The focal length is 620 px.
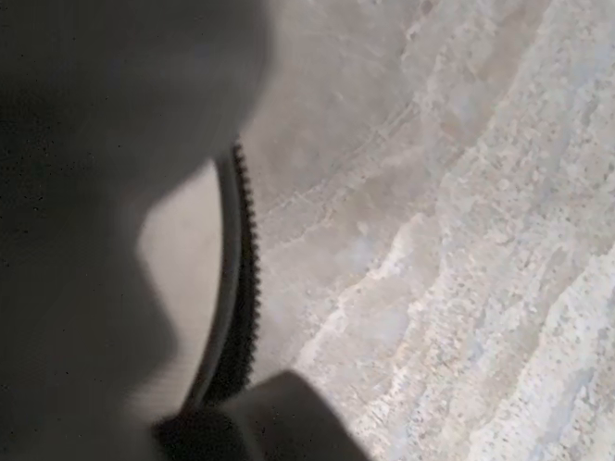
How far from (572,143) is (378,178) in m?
0.07

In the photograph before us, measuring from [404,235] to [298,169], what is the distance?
4.3 centimetres

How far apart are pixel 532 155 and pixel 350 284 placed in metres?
0.08

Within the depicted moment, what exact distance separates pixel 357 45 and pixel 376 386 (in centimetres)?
11.0

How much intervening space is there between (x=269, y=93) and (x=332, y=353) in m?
0.09

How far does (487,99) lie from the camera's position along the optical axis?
0.24 m

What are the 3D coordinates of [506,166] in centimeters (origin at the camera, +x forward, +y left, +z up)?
(23.6, -6.9, 1.8)

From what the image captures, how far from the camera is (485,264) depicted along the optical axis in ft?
0.76

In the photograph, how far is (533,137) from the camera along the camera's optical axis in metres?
0.24

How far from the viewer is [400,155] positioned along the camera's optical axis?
22.9 cm

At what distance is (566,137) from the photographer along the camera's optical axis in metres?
0.24

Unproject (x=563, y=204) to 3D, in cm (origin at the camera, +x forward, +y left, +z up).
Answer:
(24.0, -9.1, 0.6)

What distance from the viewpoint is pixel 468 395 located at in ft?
0.74

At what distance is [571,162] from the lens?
0.24 m

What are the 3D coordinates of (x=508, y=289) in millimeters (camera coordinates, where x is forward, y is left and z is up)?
(233, -71, -22)

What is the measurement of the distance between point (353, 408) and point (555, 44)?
13.9 centimetres

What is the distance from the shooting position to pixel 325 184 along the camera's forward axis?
8.74 inches

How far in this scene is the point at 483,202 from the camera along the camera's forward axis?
23.3 centimetres
